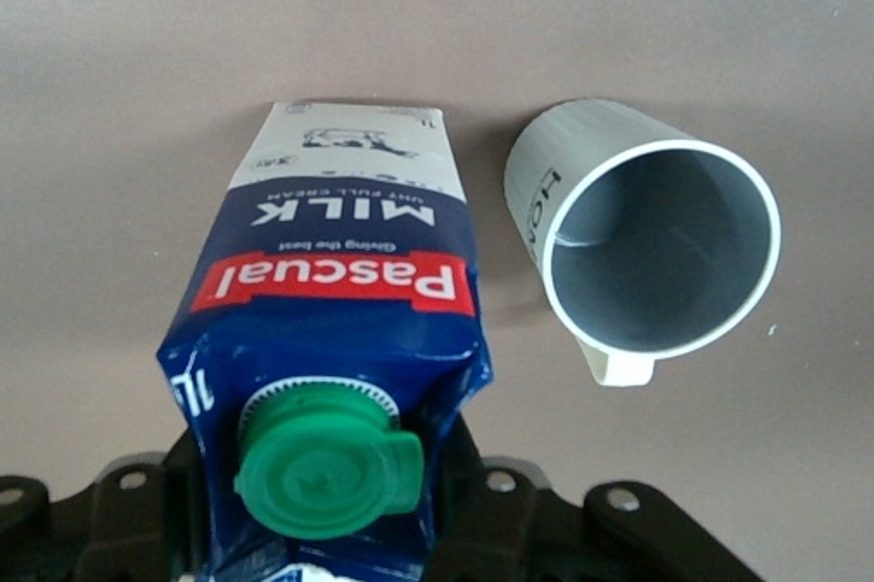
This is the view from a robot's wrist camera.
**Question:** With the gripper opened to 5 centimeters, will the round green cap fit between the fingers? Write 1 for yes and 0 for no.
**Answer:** 1

